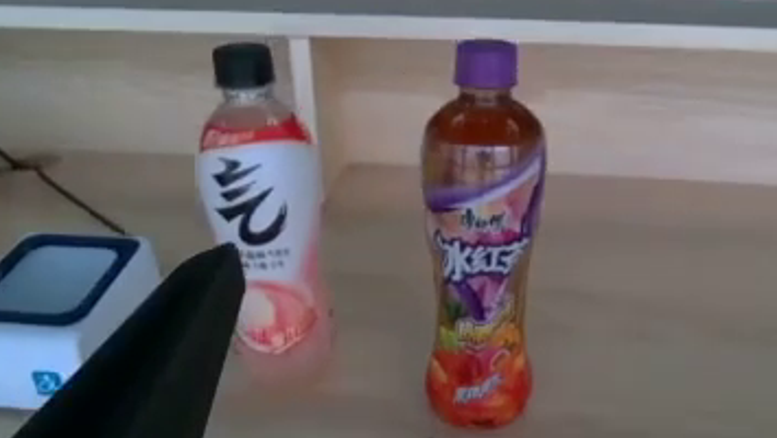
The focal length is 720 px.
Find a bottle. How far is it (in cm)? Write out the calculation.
Position in the image: (482, 141)
Edge pixels: (427, 234), (532, 234)
Span in pixels = 532 - 427 = 105 px
Real span ≈ 4.2 cm
Distance from the camera = focal length × real span / span in pixels = 720 × 4.2 / 105 = 28.8 cm
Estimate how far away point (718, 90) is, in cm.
58.4
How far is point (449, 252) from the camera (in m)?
0.29
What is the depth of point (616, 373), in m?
0.43
